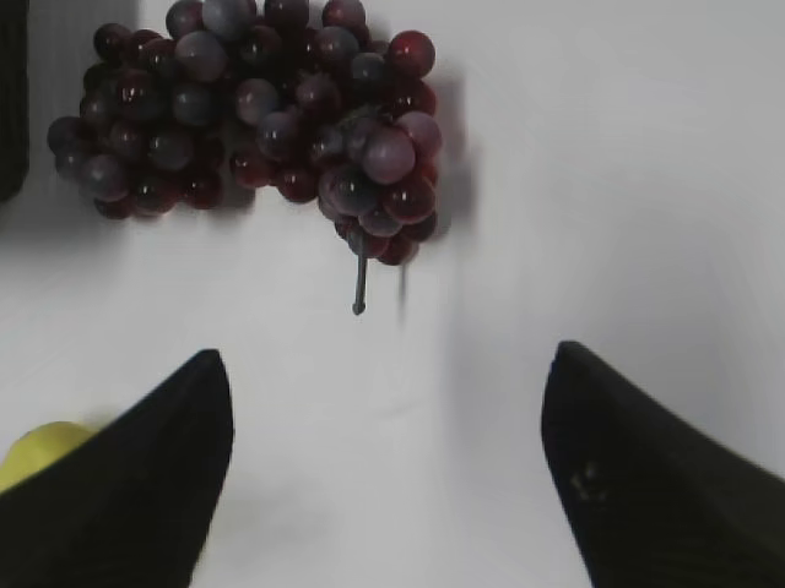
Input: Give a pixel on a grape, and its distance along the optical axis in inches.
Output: 253,116, 9 inches
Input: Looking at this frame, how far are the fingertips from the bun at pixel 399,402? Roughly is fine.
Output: no bun in this image
